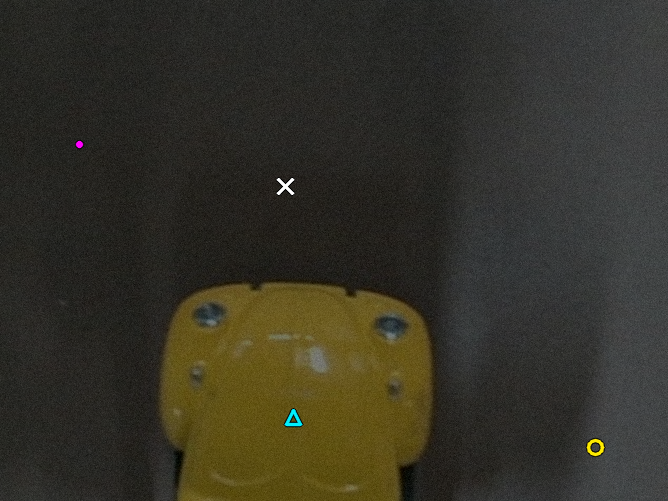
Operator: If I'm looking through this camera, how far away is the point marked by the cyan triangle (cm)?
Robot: 12.0
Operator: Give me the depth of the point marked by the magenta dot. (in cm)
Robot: 14.5
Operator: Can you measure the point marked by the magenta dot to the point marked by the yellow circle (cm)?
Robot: 10.9
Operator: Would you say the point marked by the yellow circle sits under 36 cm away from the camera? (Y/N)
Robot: Y
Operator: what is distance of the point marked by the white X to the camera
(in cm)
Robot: 14.5
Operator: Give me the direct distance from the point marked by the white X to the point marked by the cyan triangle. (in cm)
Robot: 4.4
